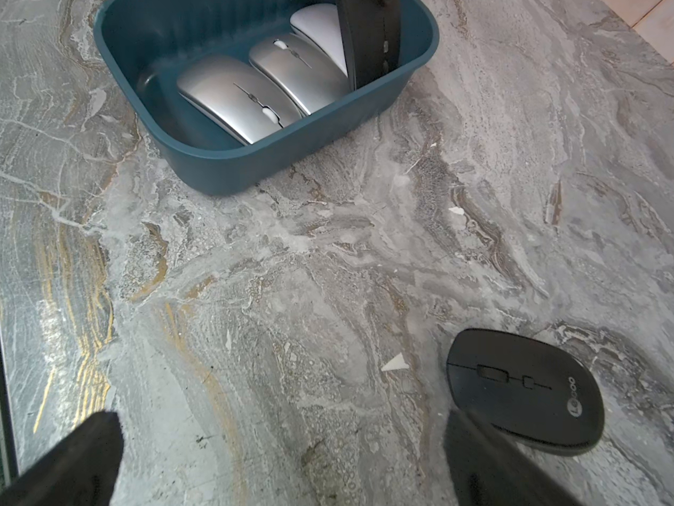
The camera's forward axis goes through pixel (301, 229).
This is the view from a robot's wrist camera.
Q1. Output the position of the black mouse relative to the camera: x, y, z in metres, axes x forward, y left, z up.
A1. (0.216, -0.140, -0.089)

